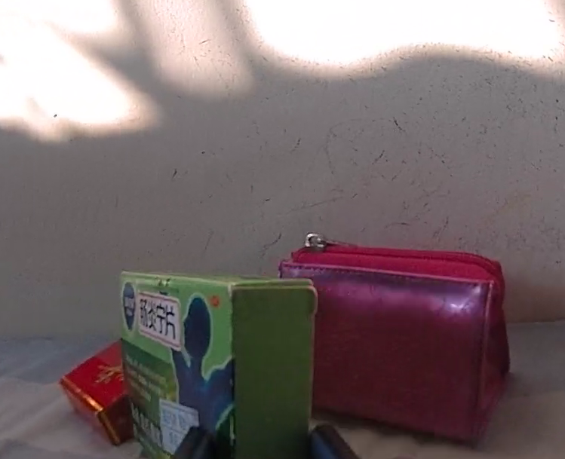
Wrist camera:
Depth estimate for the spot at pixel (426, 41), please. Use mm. Roughly 238mm.
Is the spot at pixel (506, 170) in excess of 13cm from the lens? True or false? true
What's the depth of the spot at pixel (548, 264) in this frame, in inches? Depth: 10.2in.
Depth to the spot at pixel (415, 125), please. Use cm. That's 25.7cm.
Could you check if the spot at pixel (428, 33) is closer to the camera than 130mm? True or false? false
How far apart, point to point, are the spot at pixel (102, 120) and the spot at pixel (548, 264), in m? That's roughly 0.256m.
